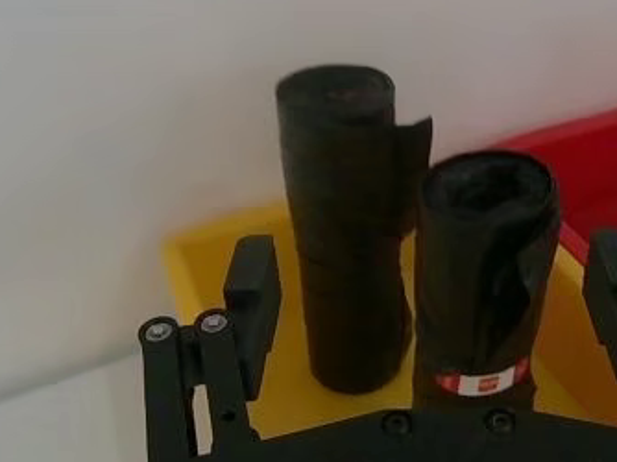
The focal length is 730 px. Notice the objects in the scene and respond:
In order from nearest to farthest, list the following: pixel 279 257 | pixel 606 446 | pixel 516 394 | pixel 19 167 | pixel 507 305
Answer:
1. pixel 606 446
2. pixel 507 305
3. pixel 516 394
4. pixel 19 167
5. pixel 279 257

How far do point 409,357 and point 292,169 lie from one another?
0.14m

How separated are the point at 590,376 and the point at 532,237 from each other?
153 mm

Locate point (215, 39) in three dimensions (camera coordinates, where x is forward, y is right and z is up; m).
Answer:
(0.327, -0.041, 0.085)

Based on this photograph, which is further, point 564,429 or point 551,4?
point 551,4

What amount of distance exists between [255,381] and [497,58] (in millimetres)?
297

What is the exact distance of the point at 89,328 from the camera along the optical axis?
401 millimetres

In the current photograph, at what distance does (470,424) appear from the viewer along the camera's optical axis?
11.8 cm

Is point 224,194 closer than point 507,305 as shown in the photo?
No

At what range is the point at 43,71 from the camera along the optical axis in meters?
0.31

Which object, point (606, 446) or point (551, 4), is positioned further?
point (551, 4)

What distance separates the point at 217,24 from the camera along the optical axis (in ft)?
1.06

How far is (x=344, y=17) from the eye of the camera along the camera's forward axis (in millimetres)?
342

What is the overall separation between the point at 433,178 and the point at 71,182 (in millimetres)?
184

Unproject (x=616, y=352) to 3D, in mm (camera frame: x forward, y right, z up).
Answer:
(149, 65, -26)

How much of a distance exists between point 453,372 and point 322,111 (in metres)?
0.11

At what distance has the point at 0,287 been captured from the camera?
367mm

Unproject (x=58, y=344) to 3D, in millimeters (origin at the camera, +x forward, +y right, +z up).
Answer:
(399, -127, -58)

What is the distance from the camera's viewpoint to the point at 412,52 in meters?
0.37

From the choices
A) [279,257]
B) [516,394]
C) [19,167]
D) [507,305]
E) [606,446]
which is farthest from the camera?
[279,257]

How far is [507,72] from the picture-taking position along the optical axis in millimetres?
405

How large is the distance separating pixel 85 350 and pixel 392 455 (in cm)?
32.2

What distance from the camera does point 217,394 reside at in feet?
0.48
